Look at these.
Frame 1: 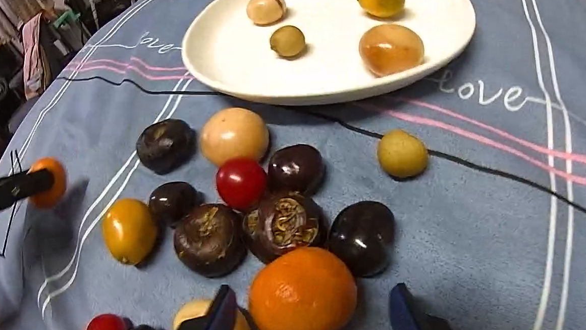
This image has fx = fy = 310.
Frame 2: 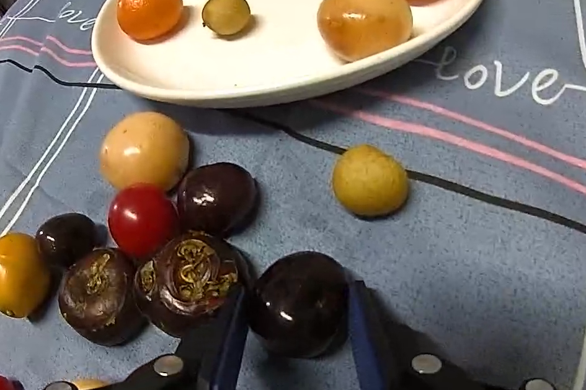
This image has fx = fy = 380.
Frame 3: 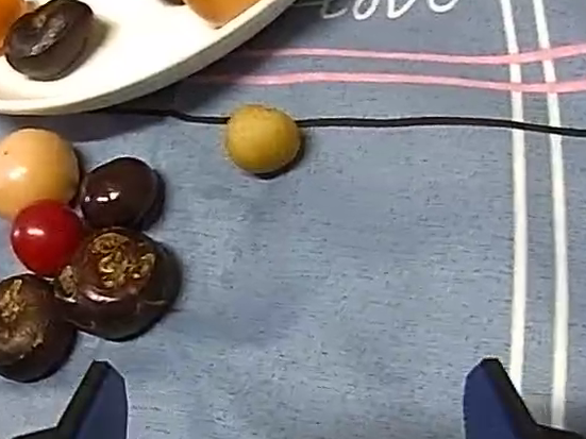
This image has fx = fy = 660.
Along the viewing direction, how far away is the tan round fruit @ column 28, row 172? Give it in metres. Depth: 0.254 meters.
